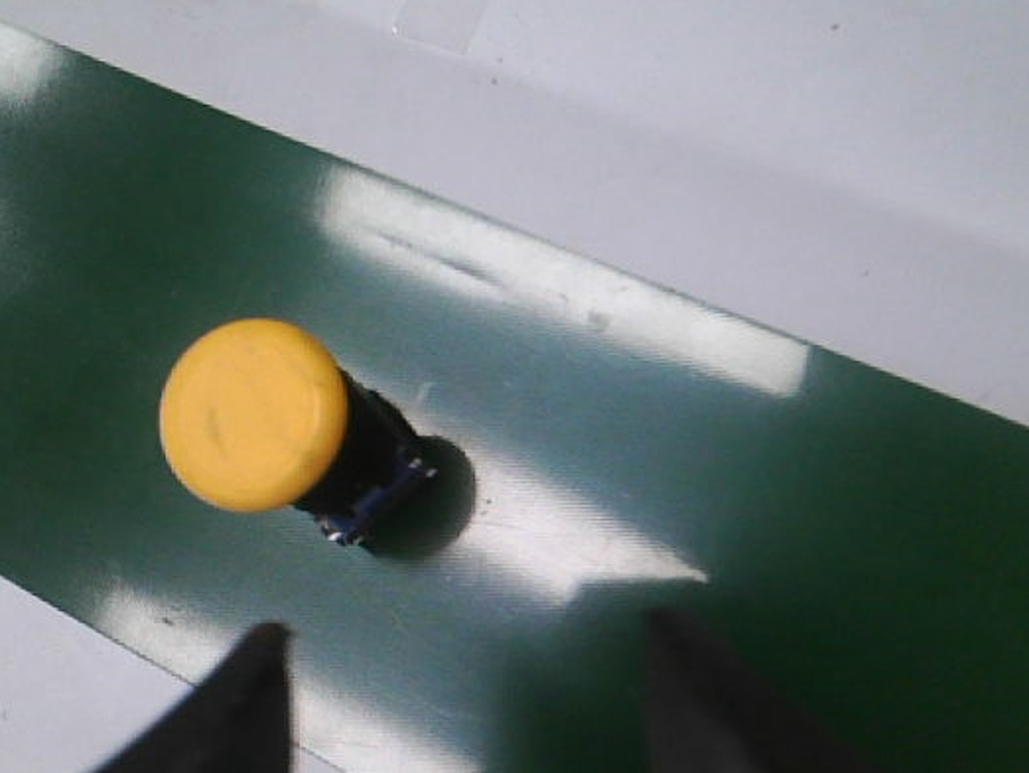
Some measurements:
width (the yellow cap at (255, 405)) (mm): 33
the yellow cap at (255, 405) depth value (mm): 166
